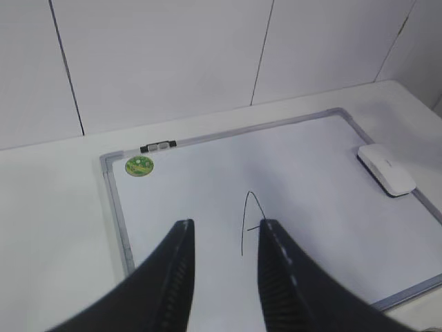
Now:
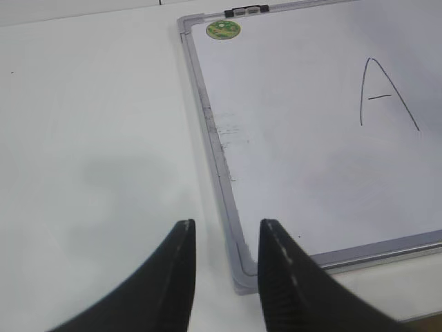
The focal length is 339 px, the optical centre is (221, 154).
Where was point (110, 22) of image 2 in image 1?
[38, 158]
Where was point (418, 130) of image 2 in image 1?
hidden
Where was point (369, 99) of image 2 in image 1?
[247, 230]
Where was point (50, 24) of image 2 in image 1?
out of view
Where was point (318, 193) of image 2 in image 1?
[212, 321]
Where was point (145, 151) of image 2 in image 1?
[77, 297]
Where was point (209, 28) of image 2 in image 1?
[128, 164]
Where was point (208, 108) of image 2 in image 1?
[128, 249]
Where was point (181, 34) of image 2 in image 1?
[104, 173]
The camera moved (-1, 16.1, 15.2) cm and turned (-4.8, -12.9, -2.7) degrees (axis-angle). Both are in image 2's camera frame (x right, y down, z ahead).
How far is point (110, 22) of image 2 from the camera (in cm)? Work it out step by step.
Same point in image 1: (38, 158)
Lens distortion: small
With the camera's turn undone = (38, 158) rotated by (4.8, 12.9, 2.7) degrees = (127, 124)
Disparity in y = 124 - 22 = 102 px
Pixels from centre = 124 - 154 = -30 px
Depth = (focal length * move down - pixels from centre * move ahead) / disparity = (339 * 16.1 - (-30) * 15.2) / 102 = (5457.9 - (-456)) / 102 = 5913.9 / 102 = 58.0 cm
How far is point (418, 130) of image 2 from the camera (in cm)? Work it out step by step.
Same point in image 1: hidden, so can't triangulate
Depth by eye ~ 40.1 cm
